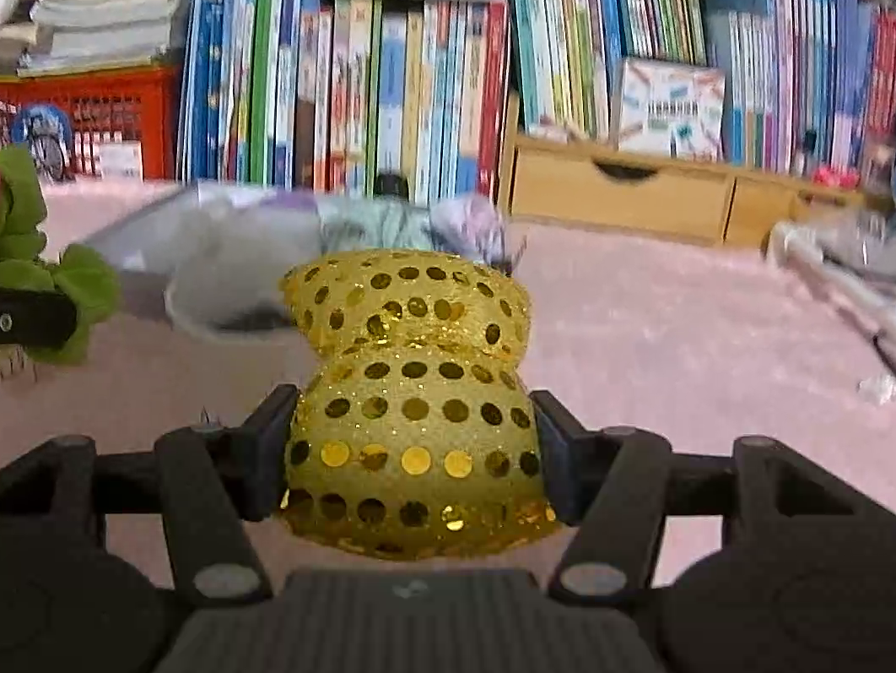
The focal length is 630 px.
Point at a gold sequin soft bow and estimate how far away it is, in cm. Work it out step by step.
Location: (410, 387)
Endpoints: (297, 403), (531, 401)
Size in pixels = sqrt((531 - 297)^2 + (403 - 401)^2) = 234 px
Real size ≈ 4.7 cm
Distance = focal length * real size / size in pixels = 630 * 4.7 / 234 = 12.7 cm
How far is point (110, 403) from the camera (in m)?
0.297
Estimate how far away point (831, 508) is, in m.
0.065
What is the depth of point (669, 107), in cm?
61.0
